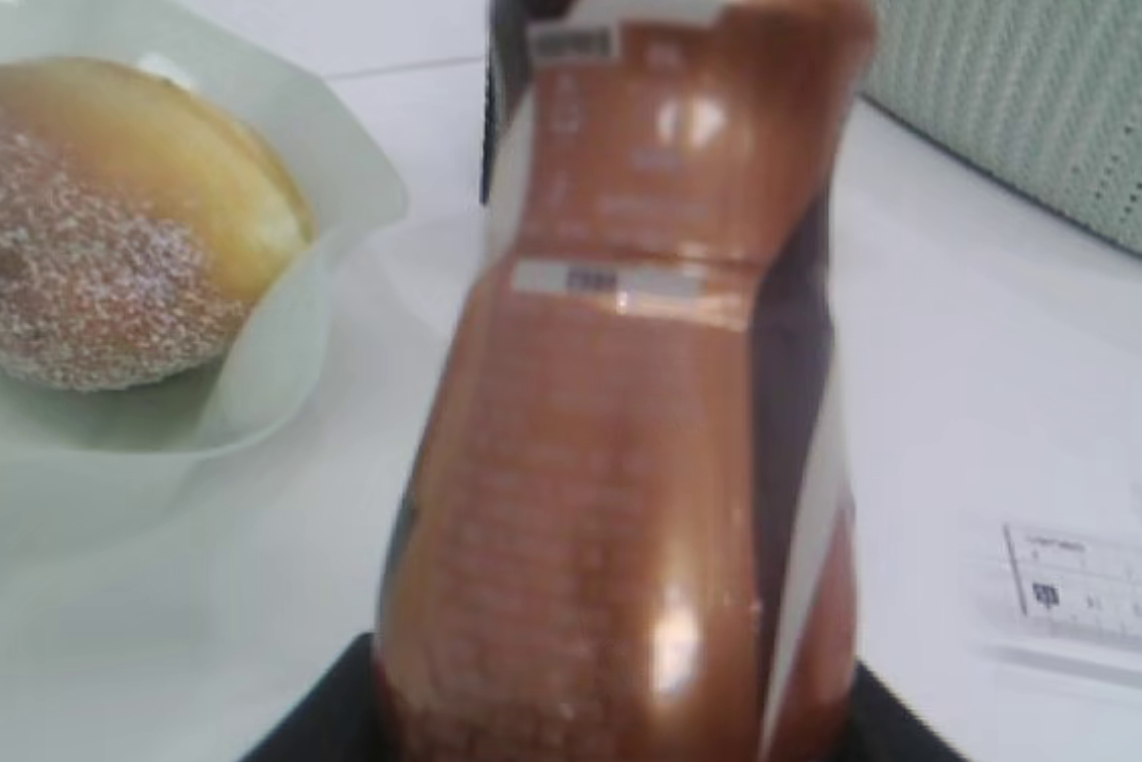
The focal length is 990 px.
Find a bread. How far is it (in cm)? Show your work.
Pixel: (118, 223)
Edge pixels: (122, 67), (122, 387)
Size in the image = 387 - 67 = 320 px
Actual size: about 6.3 cm
Distance = focal length * actual size / size in the image = 990 * 6.3 / 320 = 19.5 cm
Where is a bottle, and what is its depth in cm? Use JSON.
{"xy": [615, 629], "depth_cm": 8.2}
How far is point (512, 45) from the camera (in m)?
0.087
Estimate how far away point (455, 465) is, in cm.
9.1
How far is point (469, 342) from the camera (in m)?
0.093
